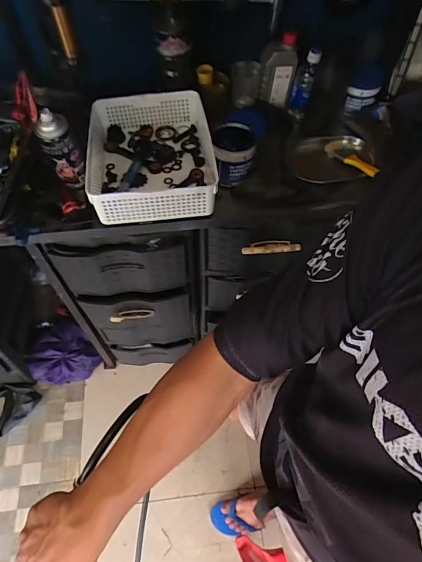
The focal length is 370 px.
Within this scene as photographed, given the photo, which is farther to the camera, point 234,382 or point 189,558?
point 189,558

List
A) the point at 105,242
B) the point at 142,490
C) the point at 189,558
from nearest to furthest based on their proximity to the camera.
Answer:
the point at 142,490
the point at 105,242
the point at 189,558

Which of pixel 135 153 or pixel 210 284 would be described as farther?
pixel 210 284

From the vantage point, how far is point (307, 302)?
316 millimetres

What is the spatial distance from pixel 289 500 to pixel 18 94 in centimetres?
92.3

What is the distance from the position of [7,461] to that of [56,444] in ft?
0.566

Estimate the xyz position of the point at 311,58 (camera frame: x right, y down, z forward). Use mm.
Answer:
(227, -504, 835)

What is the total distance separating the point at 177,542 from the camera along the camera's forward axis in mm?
1205

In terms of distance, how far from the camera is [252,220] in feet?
2.630

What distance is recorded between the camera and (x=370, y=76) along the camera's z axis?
912 millimetres

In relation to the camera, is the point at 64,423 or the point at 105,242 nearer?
the point at 105,242

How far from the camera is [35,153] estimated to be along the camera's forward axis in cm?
83.0

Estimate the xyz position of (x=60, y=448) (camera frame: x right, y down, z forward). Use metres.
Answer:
(-0.548, 0.608, 1.342)

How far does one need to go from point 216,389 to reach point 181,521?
110.3 centimetres

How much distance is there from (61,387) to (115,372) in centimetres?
21.0

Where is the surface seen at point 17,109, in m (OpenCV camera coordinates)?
(-0.417, -0.371, 0.799)

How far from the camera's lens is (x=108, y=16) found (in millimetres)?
759

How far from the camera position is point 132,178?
79.4 cm

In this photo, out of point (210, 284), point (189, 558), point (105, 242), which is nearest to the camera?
point (105, 242)

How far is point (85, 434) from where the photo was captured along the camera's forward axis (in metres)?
1.367

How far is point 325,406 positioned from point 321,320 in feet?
0.429

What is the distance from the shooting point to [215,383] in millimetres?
377

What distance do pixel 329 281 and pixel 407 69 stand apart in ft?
2.805
